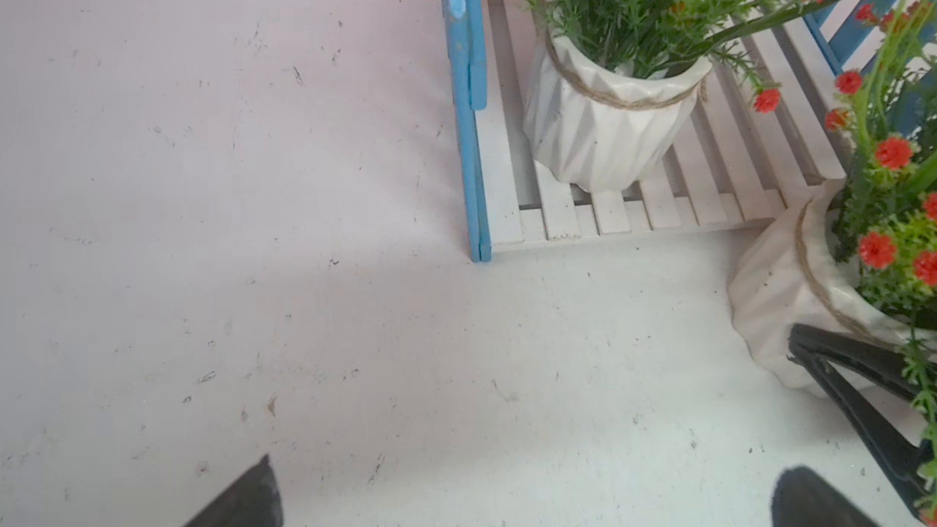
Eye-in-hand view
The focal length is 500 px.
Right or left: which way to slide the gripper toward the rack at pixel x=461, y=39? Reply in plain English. It's left for the rack at pixel x=461, y=39.
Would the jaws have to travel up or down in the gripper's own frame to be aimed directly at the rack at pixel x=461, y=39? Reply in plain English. It's up in the gripper's frame.
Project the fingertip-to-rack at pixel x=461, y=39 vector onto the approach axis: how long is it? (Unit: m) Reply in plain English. 0.101 m in the pointing direction.
